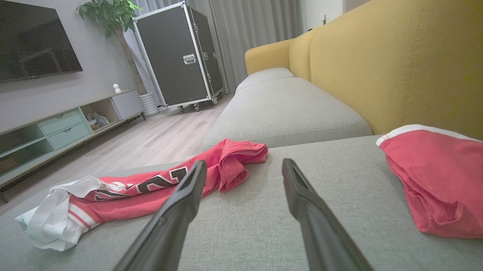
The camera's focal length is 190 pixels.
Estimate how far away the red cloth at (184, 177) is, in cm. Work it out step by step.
Physical span ≈ 33.3 cm
Edge pixels: (69, 213), (267, 152)
Apparent span = √((267 - 69)² + (213 - 152)²) = 207 px
Distance from the camera = focal length · physical span / apparent span = 190 · 33.3 / 207 = 30.6 cm
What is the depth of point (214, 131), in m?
0.690
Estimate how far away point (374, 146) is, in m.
0.347
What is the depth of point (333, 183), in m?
0.263
